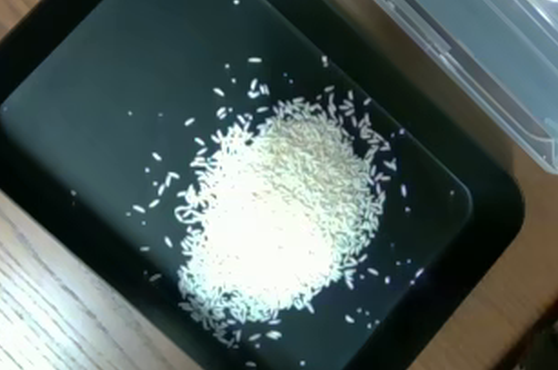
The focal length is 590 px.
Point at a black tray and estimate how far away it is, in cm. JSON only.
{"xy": [179, 4], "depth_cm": 34.8}
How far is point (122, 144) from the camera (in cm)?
34.1
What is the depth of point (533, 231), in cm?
36.6
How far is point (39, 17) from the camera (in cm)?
33.2
